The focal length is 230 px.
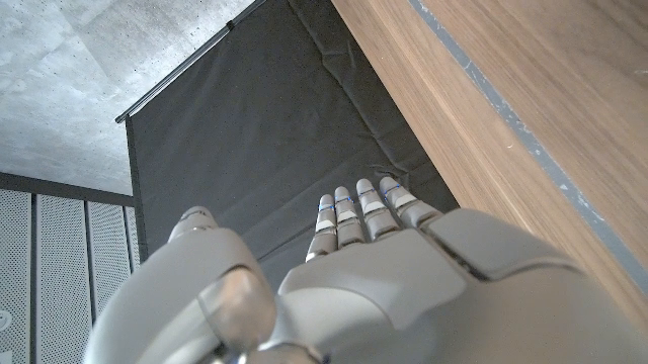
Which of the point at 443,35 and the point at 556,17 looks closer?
the point at 556,17

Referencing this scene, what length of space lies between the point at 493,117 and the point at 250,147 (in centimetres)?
58.0

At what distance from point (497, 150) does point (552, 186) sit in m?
0.069

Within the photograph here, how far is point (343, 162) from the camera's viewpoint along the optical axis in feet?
1.852

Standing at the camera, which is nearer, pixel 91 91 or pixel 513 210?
pixel 513 210

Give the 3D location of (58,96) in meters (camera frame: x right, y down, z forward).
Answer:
(-0.998, -0.322, 0.863)

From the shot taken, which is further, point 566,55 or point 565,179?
point 565,179

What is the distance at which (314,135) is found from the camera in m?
0.611

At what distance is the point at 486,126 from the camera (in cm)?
28.1

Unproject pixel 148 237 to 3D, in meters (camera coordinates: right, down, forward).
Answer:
(-0.547, 0.144, 0.721)

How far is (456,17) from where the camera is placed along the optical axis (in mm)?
246

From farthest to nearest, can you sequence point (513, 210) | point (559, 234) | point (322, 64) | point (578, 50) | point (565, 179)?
point (322, 64) > point (513, 210) > point (559, 234) > point (565, 179) > point (578, 50)

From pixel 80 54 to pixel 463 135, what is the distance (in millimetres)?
1193

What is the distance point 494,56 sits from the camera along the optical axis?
22.2cm

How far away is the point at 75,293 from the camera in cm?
106.7

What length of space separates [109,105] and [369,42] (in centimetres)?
110.5

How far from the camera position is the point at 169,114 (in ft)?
2.738

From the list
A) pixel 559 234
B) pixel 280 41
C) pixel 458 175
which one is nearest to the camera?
pixel 559 234

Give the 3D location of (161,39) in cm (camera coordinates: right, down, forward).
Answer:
(-59.4, -51.4, 84.9)

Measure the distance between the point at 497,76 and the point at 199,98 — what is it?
2.800 ft

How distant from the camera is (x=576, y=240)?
22.9cm

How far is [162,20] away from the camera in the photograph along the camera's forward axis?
80.4cm

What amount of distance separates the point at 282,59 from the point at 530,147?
26.60 inches
